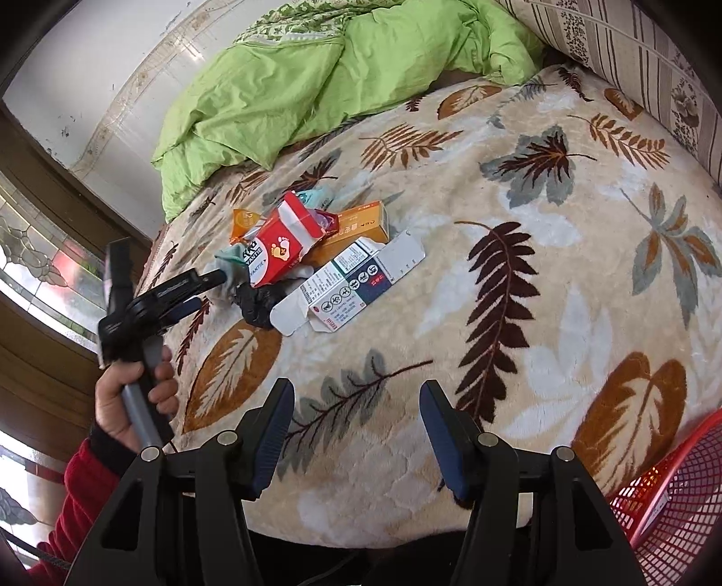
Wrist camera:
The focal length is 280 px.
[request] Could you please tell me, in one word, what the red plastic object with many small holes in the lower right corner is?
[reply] Basket
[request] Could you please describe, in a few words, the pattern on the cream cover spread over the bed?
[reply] Brown, grey and white leaves
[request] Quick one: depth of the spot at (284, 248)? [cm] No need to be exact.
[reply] 27
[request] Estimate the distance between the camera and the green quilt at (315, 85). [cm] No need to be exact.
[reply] 43
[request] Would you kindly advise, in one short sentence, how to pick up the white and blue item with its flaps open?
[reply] Please grip it gently by its sides so the thin card isn't crushed.
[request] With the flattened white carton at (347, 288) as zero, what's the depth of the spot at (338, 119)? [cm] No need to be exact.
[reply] 26
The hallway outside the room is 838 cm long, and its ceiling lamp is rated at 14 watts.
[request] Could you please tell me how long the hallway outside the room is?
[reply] 838 cm long
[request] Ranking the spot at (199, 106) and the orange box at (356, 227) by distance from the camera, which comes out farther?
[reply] spot at (199, 106)
